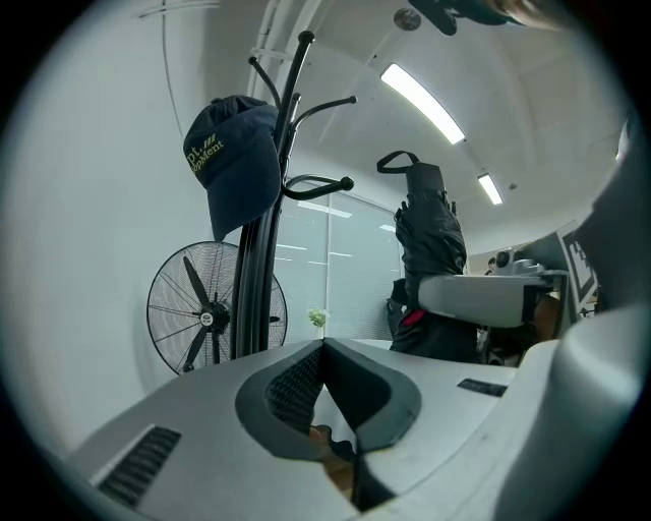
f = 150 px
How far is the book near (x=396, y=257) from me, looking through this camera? Book not visible.
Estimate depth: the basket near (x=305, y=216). Basket not found.
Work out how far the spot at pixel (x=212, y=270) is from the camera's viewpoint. 71.1 centimeters.
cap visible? Yes.
